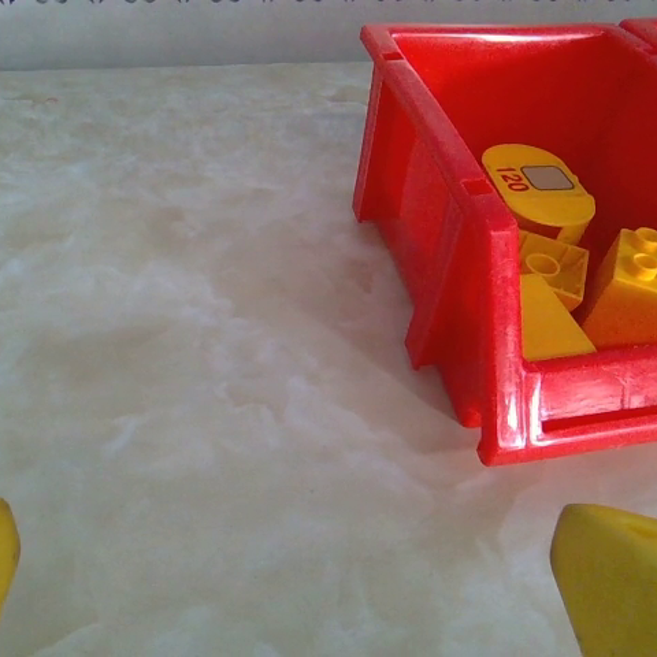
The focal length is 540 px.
[request] The yellow-orange lego at <652, 293> sideways from the fingers: how far in m? Positive means right.
[reply] +0.127
[request] How far in front of the end effector tip, along its axis, is the yellow-orange lego at <652, 293> in m?
[reply] 0.103
